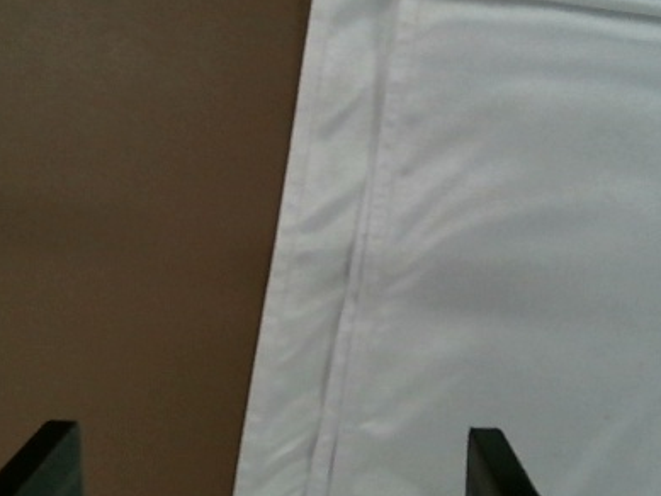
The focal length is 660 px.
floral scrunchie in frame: NO
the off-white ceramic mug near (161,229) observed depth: Not visible
